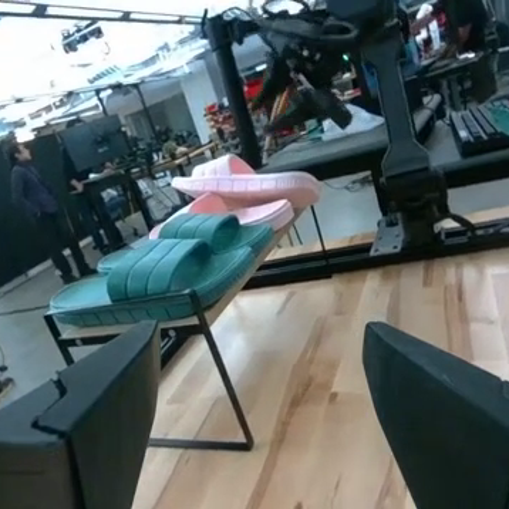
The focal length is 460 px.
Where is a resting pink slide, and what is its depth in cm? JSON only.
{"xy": [225, 177], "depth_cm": 70.1}
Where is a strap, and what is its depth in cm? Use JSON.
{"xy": [158, 268], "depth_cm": 46.2}
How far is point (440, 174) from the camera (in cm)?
68.7
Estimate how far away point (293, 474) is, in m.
0.421
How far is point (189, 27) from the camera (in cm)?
506.6
